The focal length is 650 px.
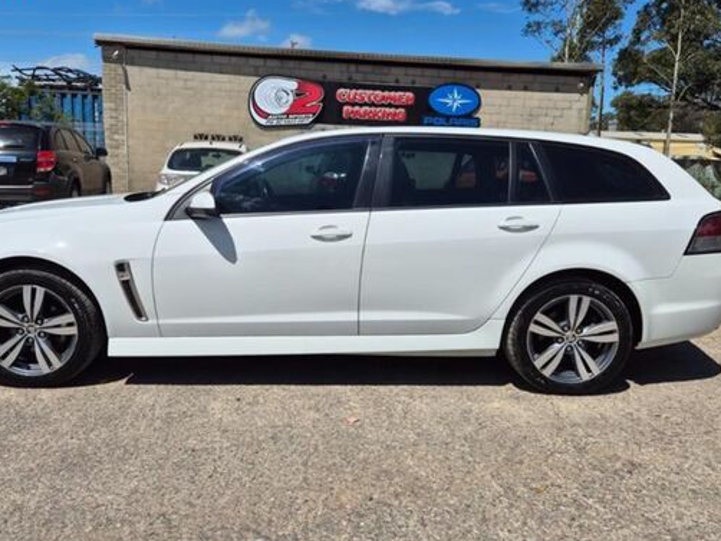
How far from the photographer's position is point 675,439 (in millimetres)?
3478

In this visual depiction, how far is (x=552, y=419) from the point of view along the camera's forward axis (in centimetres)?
369

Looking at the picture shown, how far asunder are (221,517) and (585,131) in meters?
16.0

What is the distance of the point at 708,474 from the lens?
3.13 meters

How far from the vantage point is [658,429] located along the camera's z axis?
11.8 ft

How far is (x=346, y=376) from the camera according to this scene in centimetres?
424

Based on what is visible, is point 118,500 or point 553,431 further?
point 553,431

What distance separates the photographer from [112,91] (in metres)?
14.9

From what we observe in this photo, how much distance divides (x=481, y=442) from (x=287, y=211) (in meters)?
1.68

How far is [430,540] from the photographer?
2561 mm

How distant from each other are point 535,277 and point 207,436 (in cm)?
209

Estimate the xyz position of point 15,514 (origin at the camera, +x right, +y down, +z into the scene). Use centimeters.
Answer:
(-142, 100, 262)

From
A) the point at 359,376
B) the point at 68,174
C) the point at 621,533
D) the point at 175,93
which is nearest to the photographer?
the point at 621,533

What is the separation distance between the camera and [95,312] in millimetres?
3773

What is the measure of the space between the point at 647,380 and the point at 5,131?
8998 millimetres

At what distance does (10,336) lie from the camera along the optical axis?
3835mm

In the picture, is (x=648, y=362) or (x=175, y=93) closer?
(x=648, y=362)

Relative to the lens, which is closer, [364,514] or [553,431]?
[364,514]

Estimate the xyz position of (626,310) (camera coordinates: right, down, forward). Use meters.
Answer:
(1.62, 0.24, 4.00)

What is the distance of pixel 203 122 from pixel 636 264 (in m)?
13.2

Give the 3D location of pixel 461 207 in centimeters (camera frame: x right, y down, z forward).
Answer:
(61, -38, 390)

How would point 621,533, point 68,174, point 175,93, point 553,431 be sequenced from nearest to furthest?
point 621,533
point 553,431
point 68,174
point 175,93

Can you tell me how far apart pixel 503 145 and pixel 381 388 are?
1696 millimetres
